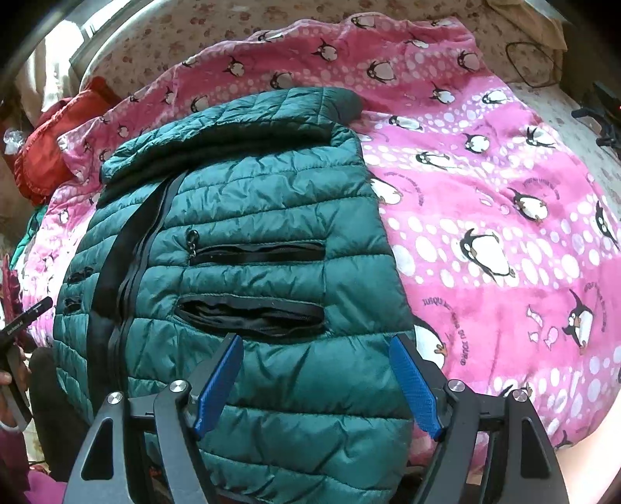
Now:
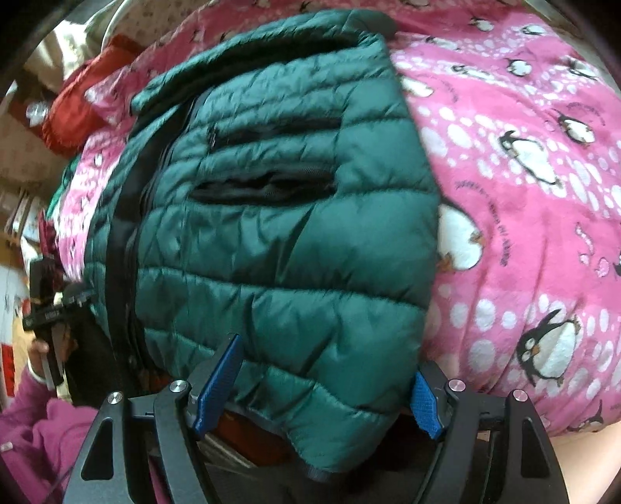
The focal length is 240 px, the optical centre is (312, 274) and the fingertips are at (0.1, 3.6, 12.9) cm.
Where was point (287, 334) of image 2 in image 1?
[297, 446]
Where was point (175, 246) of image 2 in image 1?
[169, 363]
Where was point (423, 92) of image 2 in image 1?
[392, 198]
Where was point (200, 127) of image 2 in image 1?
[178, 225]
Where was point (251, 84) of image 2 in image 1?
[227, 180]
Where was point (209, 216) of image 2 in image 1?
[205, 342]
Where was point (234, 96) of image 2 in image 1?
[210, 193]
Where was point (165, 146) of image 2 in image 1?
[141, 238]
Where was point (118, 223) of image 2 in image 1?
[97, 317]
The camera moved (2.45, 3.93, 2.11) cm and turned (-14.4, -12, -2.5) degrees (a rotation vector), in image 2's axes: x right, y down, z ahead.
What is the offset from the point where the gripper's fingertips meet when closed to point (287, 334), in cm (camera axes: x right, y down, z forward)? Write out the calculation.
Same point in image 1: (297, 446)
Lens distortion: too large to triangulate
Estimated depth ~ 10.8 cm
Right of the camera = (x - centre x) * depth / focal length = (287 - 312) * 10.8 / 240 = -1.1 cm
Down from the camera = (y - centre y) * depth / focal length = (334 - 274) * 10.8 / 240 = 2.7 cm
From the fingertips = (right, down, depth) - fingertips = (-1.1, 2.7, 10.8) - (0.1, 3.6, 12.9) = (-1.2, -0.9, -2.1) cm
If I closed now, would that point be between the fingertips? maybe
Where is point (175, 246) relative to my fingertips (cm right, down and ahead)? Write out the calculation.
Same point in image 1: (169, 363)
Lens distortion: too large to triangulate
Estimated depth ~ 14.2 cm
Right of the camera ~ -9.2 cm
Down from the camera ~ -1.9 cm
From the fingertips = (right, down, depth) - fingertips = (-9.2, -1.9, 14.2) - (0.1, 3.6, 12.9) = (-9.3, -5.5, 1.3) cm
If I closed now, would that point be between the fingertips? no
